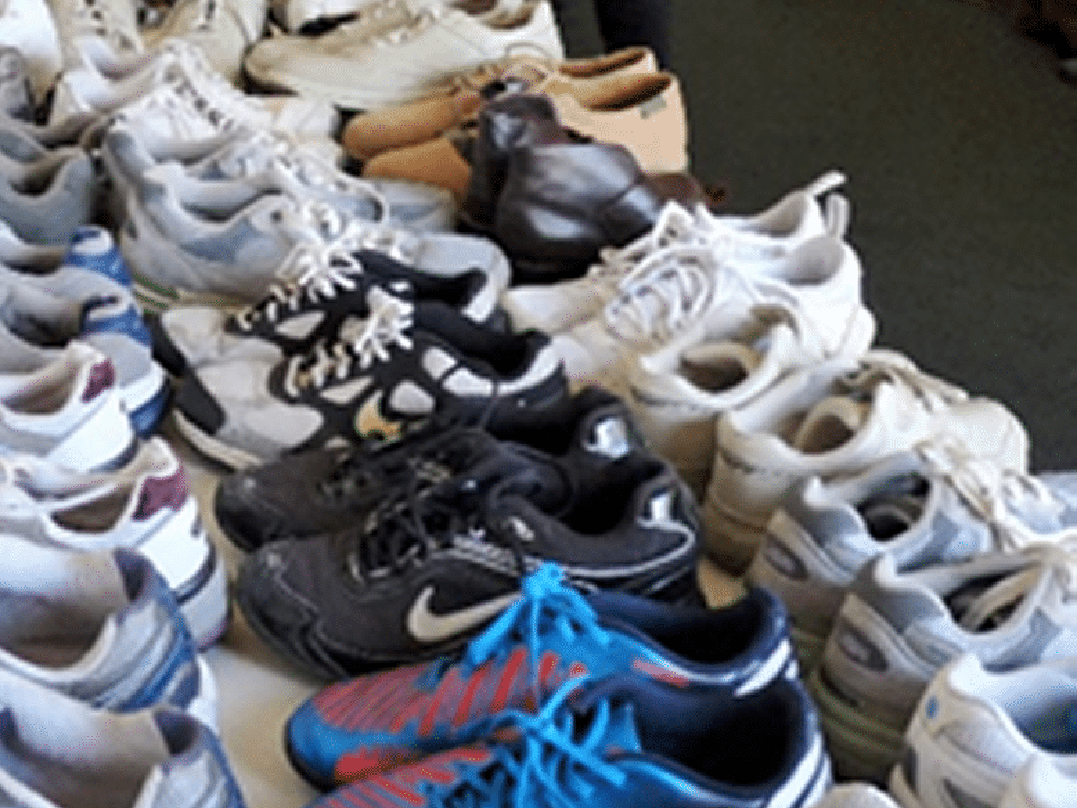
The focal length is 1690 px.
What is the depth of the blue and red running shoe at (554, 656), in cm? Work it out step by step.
Edges: (287, 724), (785, 611)
Real size across the view ≈ 22.9 cm
Size in the image = √((785 − 287)² + (724 − 611)²) = 511 px
Distance from the camera = focal length × real size / size in the image = 1690 × 22.9 / 511 = 75.7 cm
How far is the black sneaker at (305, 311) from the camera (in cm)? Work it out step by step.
Edges: (156, 322), (507, 276)
Real size across the view ≈ 22.9 cm
Size in the image = √((507 − 156)² + (322 − 276)²) = 354 px
Distance from the camera = focal length × real size / size in the image = 1690 × 22.9 / 354 = 109.3 cm
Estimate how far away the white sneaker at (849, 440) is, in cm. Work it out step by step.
Edges: (704, 541), (1024, 427)
Real size across the view ≈ 19.4 cm
Size in the image = √((1024 − 704)² + (541 − 427)²) = 340 px
Distance from the camera = focal length × real size / size in the image = 1690 × 19.4 / 340 = 96.4 cm
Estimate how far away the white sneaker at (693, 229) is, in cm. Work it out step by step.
Edges: (505, 308), (845, 181)
Real size across the view ≈ 24.8 cm
Size in the image = √((845 − 505)² + (308 − 181)²) = 363 px
Distance from the camera = focal length × real size / size in the image = 1690 × 24.8 / 363 = 115.5 cm
